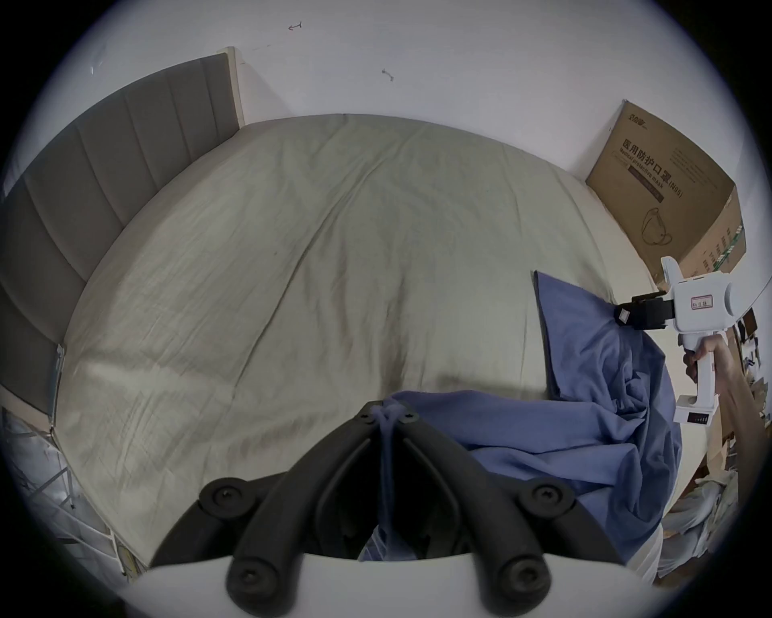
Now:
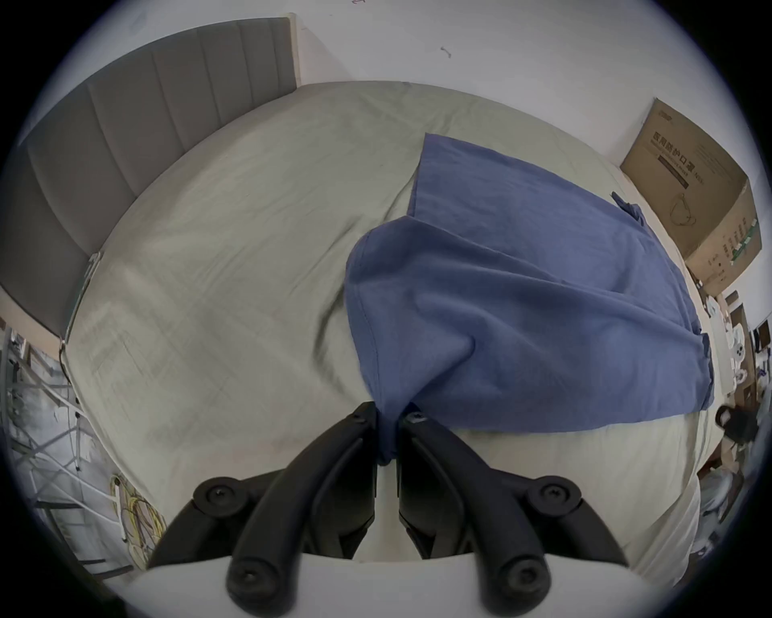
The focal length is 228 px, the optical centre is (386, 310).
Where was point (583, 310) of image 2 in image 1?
hidden
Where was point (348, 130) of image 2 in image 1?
[241, 223]
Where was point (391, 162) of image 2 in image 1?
[262, 283]
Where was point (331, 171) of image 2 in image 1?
[207, 303]
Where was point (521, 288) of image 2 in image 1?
hidden
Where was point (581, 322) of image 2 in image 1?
hidden
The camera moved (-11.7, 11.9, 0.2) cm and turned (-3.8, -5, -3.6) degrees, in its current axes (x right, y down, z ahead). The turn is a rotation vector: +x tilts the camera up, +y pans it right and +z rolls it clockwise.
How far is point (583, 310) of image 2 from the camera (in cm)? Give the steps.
Same point in image 1: hidden, so can't triangulate
Depth ~ 14.3 cm
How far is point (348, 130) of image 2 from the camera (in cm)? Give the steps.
Same point in image 1: (241, 223)
Lens distortion: too large to triangulate
Depth ~ 27.7 cm
